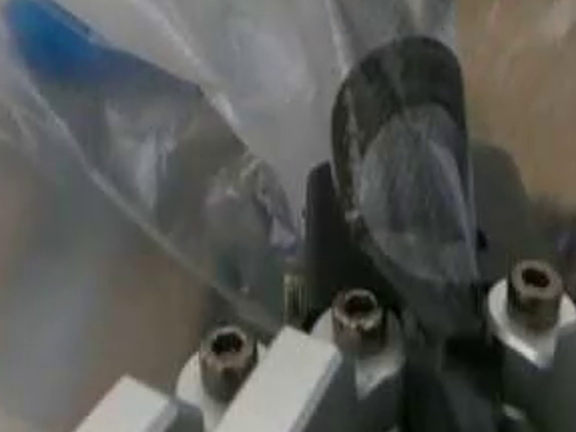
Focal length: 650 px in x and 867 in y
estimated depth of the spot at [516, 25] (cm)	47
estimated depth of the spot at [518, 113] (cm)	45
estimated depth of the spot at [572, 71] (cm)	44
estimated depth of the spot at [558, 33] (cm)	46
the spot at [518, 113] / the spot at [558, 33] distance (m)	0.06
